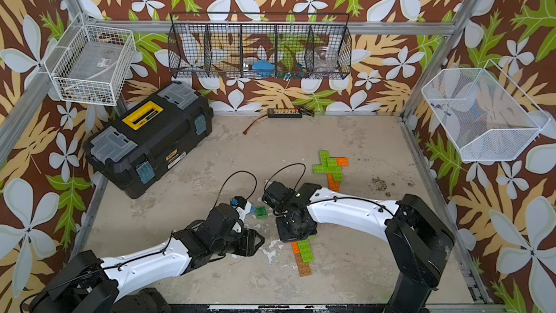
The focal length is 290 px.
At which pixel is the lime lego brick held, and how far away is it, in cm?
(329, 165), 103.3 cm
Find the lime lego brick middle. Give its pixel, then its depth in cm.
(321, 169), 104.5 cm
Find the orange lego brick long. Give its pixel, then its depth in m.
(332, 184), 1.015 m
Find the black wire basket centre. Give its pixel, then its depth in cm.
(228, 46), 99.4 cm
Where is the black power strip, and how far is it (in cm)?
(272, 112), 122.8 cm
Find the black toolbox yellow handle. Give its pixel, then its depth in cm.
(139, 146), 90.1 cm
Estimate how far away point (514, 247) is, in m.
0.740
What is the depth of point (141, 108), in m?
1.003
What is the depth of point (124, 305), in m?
0.559
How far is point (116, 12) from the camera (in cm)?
93.0
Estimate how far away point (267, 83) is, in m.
1.149
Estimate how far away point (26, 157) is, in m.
0.719
